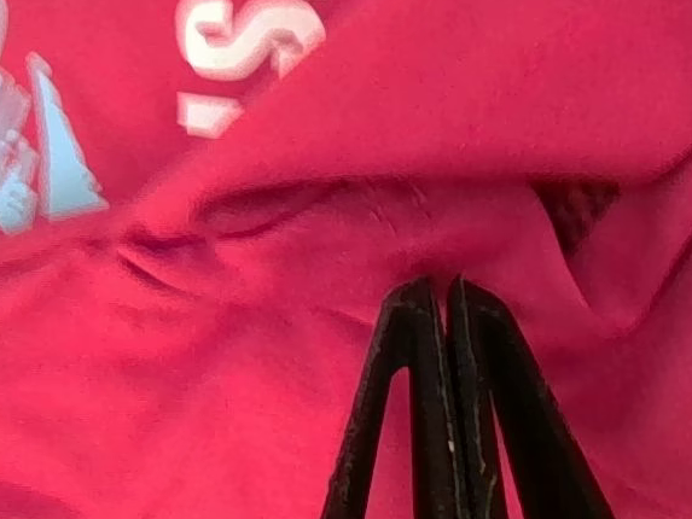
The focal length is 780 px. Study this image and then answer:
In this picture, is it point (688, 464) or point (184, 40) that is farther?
point (184, 40)

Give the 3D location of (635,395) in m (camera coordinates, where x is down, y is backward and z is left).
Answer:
(0.021, -0.117, -0.045)

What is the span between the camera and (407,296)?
120 millimetres

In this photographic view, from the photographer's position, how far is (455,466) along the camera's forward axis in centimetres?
9.3

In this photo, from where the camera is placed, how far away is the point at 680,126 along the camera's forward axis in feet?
0.382

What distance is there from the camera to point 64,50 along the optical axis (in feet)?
0.493

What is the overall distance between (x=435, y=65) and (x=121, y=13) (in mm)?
60

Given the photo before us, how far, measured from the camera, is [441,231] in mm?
122

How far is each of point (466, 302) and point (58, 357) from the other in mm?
85

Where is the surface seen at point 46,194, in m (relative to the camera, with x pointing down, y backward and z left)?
(-0.012, -0.154, 0.058)

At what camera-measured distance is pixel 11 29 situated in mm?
152

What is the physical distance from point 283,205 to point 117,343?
0.152 ft

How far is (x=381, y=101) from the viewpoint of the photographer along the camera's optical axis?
0.419 ft

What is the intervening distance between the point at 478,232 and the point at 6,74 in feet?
0.316

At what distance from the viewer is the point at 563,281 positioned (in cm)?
11.8

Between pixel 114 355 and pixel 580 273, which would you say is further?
pixel 114 355

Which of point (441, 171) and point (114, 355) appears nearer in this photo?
point (441, 171)

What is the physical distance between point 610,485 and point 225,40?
10.0cm

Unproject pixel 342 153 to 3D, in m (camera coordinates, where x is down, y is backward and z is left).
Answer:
(-0.017, -0.128, 0.001)

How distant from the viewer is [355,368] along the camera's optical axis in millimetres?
132

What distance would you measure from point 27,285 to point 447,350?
3.32 inches
